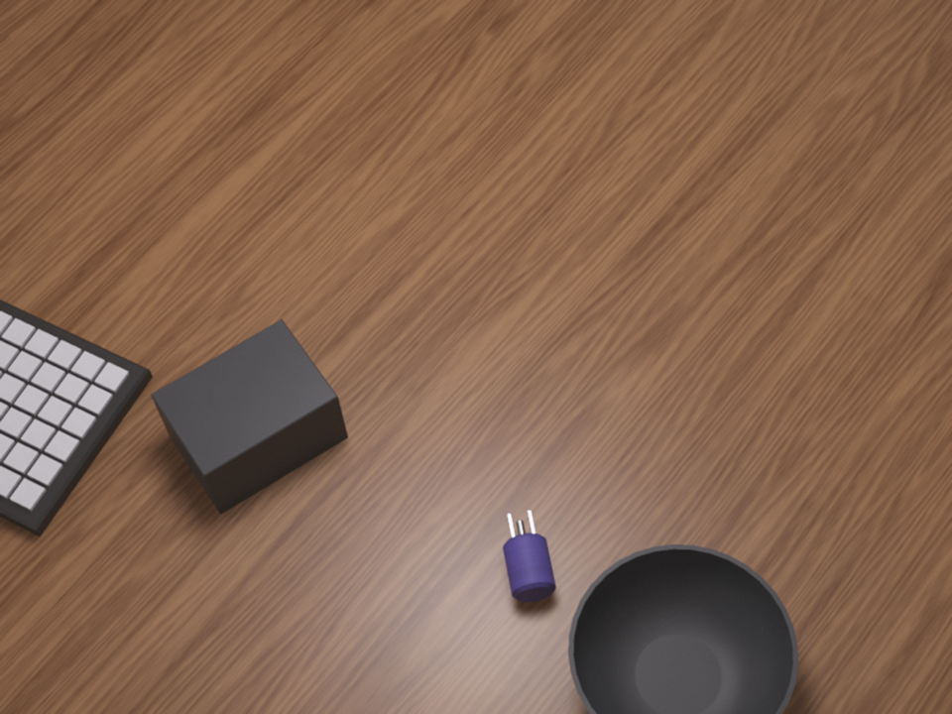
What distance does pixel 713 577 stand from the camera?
997 mm

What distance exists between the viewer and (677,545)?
0.987m

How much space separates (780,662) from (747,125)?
1.358ft

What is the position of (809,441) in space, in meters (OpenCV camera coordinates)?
(0.214, 0.054, 1.070)

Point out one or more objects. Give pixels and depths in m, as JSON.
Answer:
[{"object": "bowl", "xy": [682, 637], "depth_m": 1.005}, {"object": "box", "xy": [251, 416], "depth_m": 1.033}]

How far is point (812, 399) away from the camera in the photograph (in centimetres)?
108.5

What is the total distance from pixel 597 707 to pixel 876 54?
546 millimetres

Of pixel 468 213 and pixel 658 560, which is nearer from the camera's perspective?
pixel 658 560

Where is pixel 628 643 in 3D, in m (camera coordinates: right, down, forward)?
(0.091, 0.172, 1.003)

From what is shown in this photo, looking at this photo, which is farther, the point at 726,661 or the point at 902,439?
the point at 902,439

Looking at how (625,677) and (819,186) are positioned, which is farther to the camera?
(819,186)

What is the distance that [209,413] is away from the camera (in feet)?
3.397

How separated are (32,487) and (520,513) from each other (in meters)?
0.310

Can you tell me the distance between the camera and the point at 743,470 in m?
1.062

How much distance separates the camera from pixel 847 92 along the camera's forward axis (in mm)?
1207

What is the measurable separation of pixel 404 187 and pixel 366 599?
0.311 meters

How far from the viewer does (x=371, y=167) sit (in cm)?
119.5

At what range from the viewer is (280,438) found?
1035 mm
